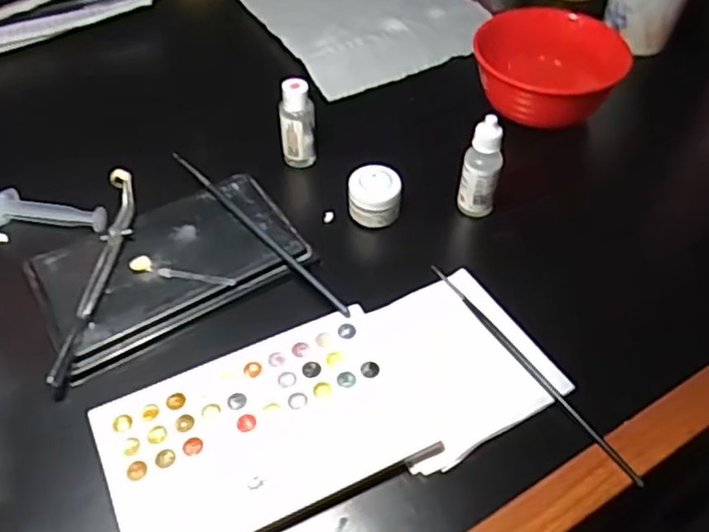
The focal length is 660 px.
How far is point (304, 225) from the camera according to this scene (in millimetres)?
481

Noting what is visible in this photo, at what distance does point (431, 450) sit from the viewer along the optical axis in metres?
0.328

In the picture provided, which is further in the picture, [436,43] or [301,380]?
[436,43]

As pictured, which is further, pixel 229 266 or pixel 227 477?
pixel 229 266

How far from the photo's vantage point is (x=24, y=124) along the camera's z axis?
569mm

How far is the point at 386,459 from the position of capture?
32.0cm

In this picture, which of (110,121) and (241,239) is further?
(110,121)

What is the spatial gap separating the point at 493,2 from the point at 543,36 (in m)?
0.170

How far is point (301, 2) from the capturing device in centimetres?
59.2

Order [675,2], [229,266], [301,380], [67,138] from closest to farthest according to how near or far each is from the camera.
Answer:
[301,380]
[229,266]
[675,2]
[67,138]

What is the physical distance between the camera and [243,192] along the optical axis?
43.0 centimetres

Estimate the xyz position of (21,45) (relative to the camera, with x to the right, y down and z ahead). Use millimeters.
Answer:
(-285, -189, 564)

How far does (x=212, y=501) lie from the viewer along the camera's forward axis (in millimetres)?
304

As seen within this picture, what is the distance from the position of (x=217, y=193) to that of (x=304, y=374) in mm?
145

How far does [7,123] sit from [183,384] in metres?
0.354

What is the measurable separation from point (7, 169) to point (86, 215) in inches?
8.10

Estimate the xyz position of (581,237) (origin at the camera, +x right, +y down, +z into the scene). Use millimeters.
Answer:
(191, -24, 554)

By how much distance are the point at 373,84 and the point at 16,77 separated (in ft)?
1.016

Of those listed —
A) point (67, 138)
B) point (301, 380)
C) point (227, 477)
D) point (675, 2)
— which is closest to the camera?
point (227, 477)

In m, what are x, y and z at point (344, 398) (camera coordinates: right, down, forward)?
(-0.005, 0.068, 0.338)

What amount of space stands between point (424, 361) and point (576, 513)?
10.4cm

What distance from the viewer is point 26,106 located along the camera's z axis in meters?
0.571

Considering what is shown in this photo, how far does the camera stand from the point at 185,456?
318mm
